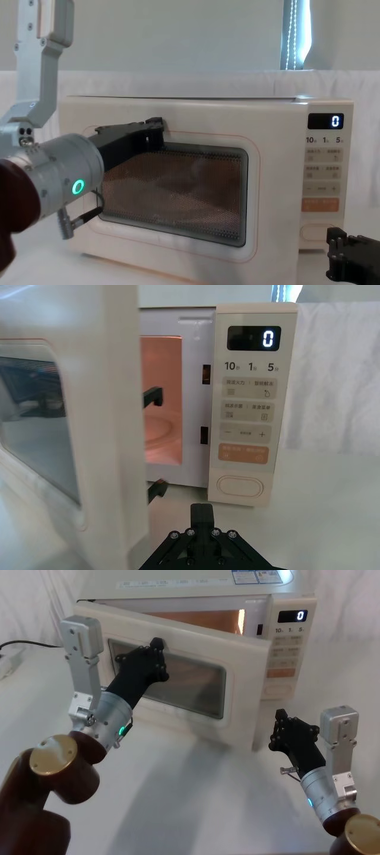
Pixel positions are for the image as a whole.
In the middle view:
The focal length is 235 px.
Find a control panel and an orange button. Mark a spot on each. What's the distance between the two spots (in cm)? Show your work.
Control panel: pixel (240, 486), depth ~ 29.5 cm
Orange button: pixel (242, 454), depth ~ 27.9 cm
Difference in the image plane ~ 4.2 cm
Depth difference = 29.5 - 27.9 = 1.6 cm
Distance = sqrt(difference in the image plane**2 + depth difference**2) = sqrt(4.2**2 + 1.6**2) = 4.5 cm
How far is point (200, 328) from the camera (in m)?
0.242
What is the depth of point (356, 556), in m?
0.251
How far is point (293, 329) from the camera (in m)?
0.225
